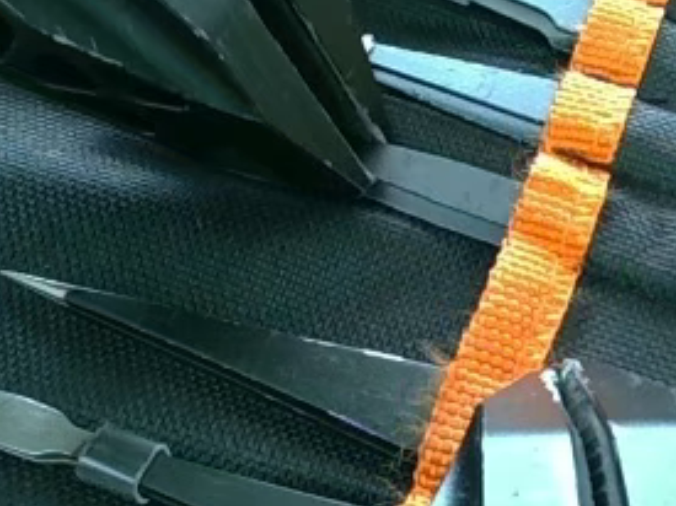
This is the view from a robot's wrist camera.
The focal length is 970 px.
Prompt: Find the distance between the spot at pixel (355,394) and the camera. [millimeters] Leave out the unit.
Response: 110

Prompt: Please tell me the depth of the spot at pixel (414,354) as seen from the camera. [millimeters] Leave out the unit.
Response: 114

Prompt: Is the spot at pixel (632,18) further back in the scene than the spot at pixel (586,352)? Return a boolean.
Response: True

